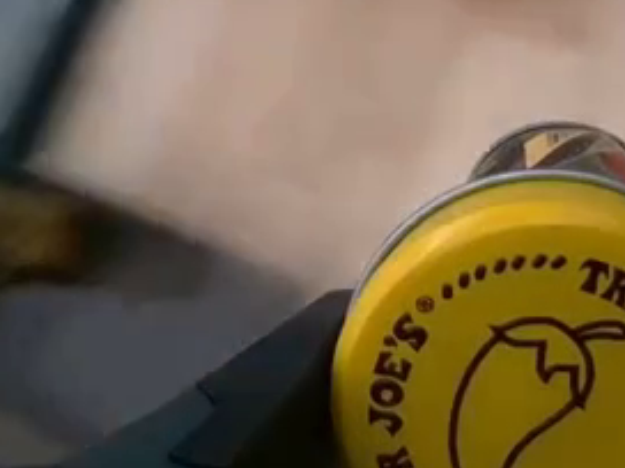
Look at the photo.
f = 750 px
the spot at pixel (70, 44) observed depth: 17 inches
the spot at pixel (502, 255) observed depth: 3 inches
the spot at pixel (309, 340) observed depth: 3 inches
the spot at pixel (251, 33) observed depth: 16 inches
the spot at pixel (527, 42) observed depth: 13 inches
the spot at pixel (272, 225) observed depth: 15 inches
